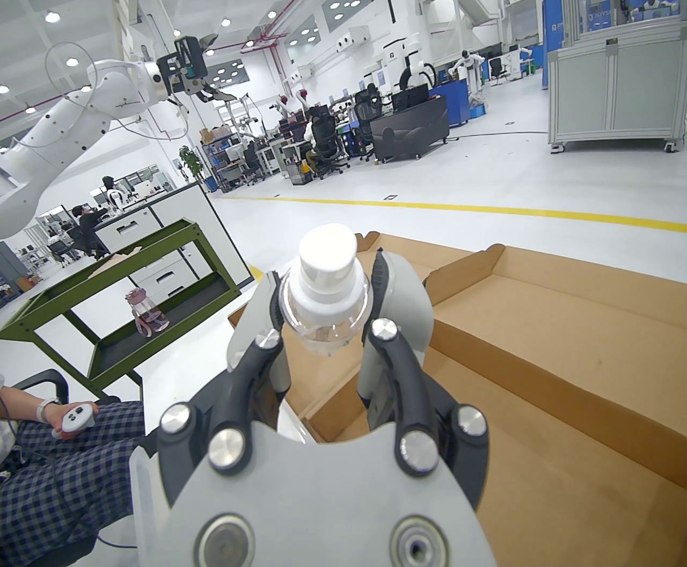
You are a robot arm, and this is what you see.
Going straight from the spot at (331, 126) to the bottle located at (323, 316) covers 465 cm.
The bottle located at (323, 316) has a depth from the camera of 10 cm.
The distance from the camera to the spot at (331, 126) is 407 cm.
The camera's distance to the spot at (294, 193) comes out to 418 cm.
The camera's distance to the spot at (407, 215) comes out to 216 cm.
